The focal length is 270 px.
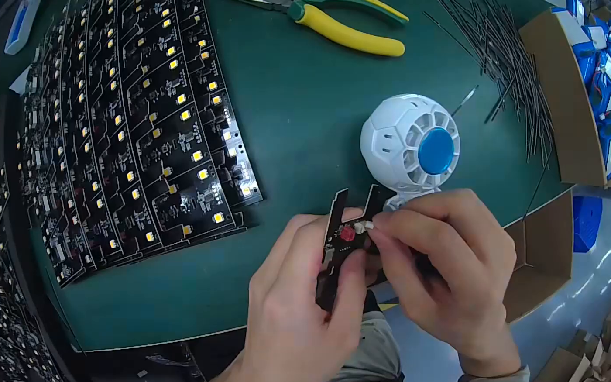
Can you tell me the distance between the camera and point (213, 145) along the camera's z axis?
171 millimetres

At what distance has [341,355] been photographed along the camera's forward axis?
0.128 metres

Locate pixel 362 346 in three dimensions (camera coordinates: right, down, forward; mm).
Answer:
(76, 216, 323)

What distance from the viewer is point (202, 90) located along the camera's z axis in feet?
0.555

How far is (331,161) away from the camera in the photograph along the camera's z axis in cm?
18.9

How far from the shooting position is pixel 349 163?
0.189 m

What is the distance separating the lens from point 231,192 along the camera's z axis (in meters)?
0.172

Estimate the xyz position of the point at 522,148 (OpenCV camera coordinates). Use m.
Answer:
(0.221, -0.048, 0.208)

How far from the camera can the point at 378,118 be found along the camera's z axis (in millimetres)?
148

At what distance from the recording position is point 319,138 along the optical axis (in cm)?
18.5

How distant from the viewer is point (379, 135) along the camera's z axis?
0.145m
